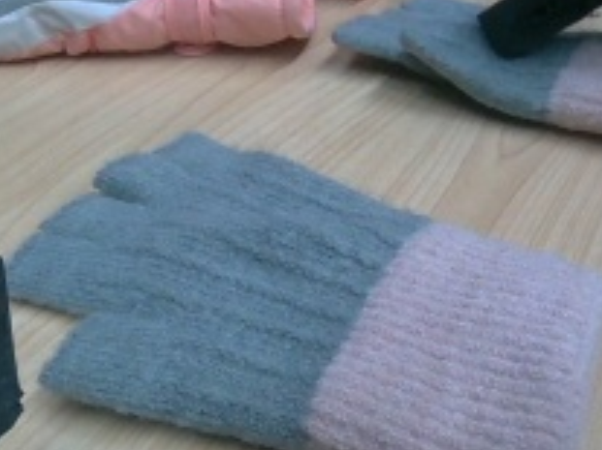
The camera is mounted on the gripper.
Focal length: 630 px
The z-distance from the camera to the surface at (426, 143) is 0.25 meters.
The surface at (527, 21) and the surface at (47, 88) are 0.21 meters apart.
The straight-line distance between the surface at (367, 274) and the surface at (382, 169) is 0.08 meters.
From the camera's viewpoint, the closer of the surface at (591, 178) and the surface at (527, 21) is the surface at (591, 178).
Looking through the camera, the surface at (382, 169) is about 0.23 meters away.
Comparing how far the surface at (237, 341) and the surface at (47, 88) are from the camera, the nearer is the surface at (237, 341).
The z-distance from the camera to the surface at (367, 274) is 0.17 meters.
